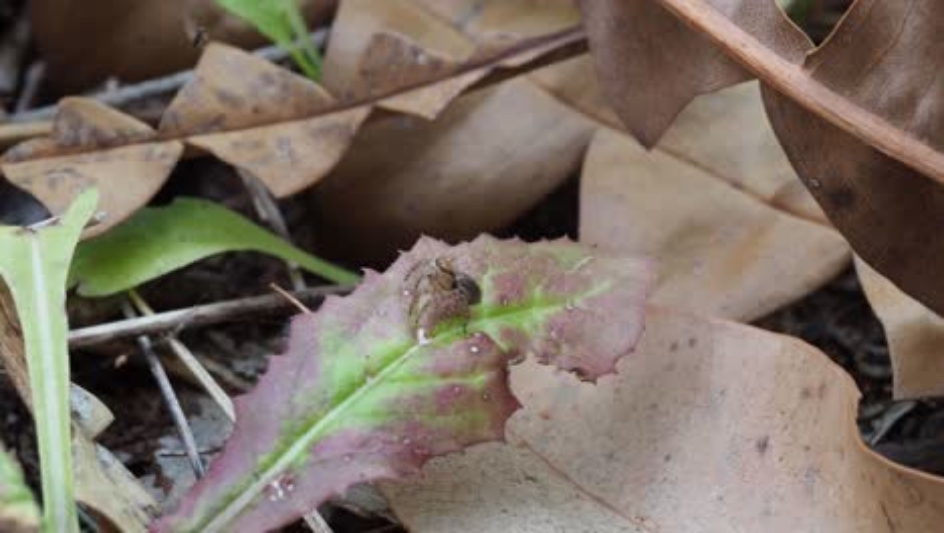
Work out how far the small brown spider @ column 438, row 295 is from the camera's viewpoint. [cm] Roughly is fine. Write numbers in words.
sixteen centimetres

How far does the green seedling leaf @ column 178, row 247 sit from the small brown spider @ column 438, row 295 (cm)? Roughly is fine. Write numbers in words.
three centimetres

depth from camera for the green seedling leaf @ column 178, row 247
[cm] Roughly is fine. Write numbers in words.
nineteen centimetres

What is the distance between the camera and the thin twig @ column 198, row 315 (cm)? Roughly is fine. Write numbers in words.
eighteen centimetres

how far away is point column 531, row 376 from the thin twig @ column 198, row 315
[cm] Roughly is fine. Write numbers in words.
three centimetres

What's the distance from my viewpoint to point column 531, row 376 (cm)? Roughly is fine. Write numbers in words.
seventeen centimetres

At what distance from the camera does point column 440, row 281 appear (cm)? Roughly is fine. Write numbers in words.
sixteen centimetres

